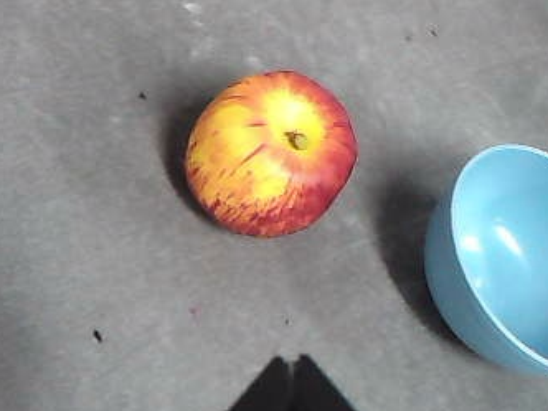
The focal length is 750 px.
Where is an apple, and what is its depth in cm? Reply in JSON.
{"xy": [273, 152], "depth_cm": 31.6}
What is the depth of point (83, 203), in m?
0.33
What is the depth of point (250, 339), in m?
0.34
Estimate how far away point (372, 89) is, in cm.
45.0
